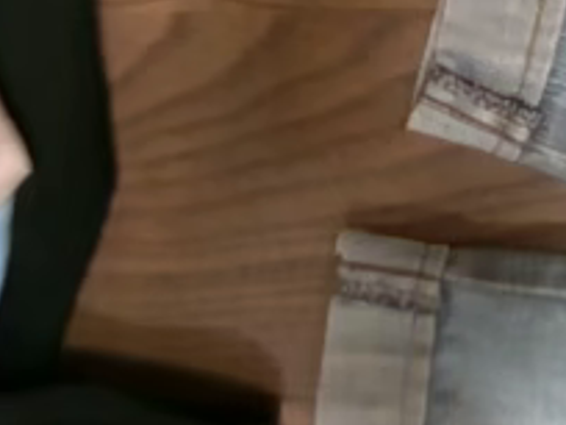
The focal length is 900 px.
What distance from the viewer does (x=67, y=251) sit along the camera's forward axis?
0.304 meters

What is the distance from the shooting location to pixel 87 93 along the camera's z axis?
28.9cm

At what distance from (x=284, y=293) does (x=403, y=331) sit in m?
0.040

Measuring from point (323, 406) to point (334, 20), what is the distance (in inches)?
4.95

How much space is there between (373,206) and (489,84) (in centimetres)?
5.3

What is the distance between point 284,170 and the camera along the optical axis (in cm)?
28.6

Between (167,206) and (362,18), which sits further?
(167,206)

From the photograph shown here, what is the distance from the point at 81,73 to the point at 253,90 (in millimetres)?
50

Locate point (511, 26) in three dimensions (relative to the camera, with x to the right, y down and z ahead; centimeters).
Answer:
(6.6, -5.5, 25.6)

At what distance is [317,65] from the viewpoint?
27.5 cm

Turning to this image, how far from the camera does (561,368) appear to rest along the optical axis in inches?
11.04

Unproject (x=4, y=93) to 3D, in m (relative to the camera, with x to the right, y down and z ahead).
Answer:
(-0.076, -0.034, 0.282)

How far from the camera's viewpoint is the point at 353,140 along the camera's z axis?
27.8 cm

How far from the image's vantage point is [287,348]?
302 mm

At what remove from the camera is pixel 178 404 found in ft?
1.031

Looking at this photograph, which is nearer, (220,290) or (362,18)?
(362,18)

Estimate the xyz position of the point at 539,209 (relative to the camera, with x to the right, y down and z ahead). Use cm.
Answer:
(7.8, -0.1, 26.9)

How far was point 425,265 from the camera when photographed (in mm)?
283

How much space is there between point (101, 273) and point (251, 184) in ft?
0.193

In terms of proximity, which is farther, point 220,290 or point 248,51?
point 220,290

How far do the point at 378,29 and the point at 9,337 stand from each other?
151mm
